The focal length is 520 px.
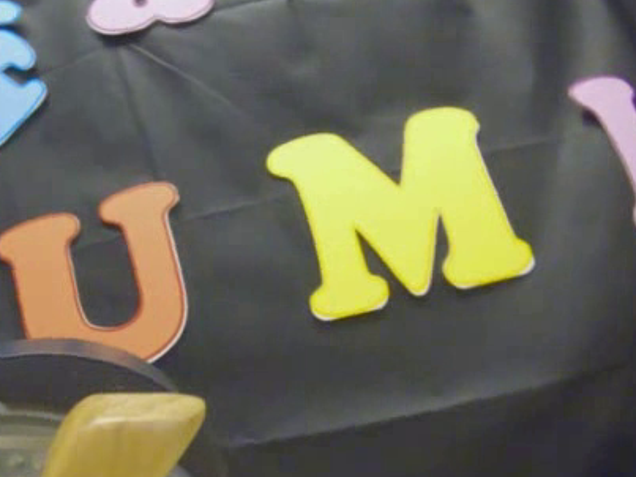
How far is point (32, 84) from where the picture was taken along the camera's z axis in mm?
822

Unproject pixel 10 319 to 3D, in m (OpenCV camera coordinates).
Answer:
(-0.494, 0.143, 0.704)

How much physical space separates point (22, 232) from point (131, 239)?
198 mm

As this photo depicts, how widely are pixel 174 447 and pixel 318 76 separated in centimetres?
81.6

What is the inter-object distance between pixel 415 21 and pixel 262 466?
2.919ft

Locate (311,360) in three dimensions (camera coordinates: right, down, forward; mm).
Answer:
(-5, 197, 734)

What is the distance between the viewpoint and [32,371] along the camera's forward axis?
0.15 meters

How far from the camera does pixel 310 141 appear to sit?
31.62 inches

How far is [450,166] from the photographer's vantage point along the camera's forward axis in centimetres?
80.9

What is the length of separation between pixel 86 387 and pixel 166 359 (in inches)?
23.31

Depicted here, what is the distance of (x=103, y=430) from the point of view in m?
0.09

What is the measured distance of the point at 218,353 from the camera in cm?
72.6

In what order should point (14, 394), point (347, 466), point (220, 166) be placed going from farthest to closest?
1. point (220, 166)
2. point (347, 466)
3. point (14, 394)

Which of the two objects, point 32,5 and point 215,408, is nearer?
point 215,408

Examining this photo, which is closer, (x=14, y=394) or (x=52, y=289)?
(x=14, y=394)

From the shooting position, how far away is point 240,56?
2.738 ft

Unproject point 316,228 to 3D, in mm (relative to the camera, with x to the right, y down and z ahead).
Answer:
(-2, -17, 777)

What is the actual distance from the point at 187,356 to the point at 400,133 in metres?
0.53

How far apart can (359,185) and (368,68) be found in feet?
0.79

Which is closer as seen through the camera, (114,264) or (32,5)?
(114,264)

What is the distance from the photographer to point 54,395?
0.16 meters

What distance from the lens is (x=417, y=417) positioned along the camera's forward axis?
2.374ft

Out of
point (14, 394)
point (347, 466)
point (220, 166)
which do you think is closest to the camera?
point (14, 394)
